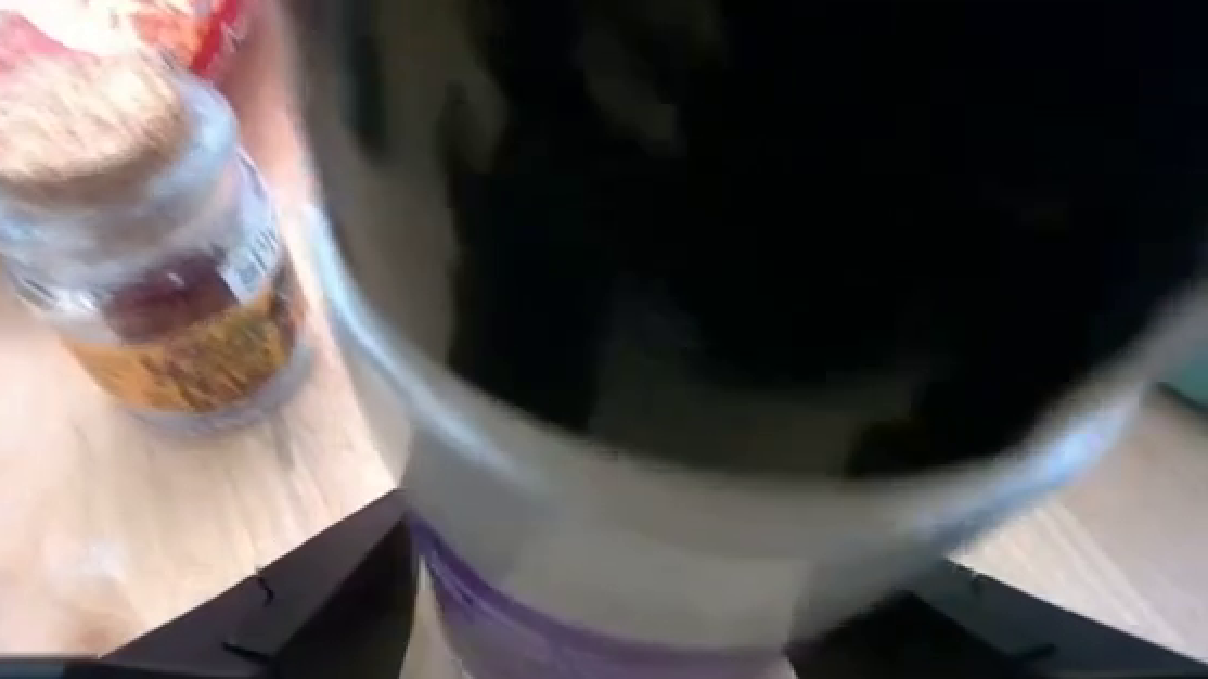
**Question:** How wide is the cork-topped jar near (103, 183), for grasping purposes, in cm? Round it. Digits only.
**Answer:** 4

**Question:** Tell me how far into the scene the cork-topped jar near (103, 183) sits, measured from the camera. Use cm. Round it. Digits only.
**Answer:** 9

